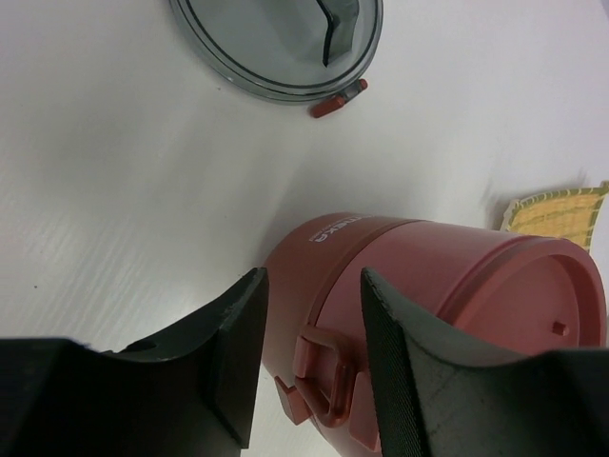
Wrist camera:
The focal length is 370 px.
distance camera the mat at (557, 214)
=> 18 inches
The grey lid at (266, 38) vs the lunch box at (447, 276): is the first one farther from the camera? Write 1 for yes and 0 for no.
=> 1
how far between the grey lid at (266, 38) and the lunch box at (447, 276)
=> 7 inches
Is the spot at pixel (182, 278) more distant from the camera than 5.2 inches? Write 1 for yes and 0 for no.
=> 1
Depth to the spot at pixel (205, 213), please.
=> 10 inches
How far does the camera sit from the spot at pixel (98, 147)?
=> 8 inches
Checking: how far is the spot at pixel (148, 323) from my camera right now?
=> 9 inches
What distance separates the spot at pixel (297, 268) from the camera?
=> 9 inches
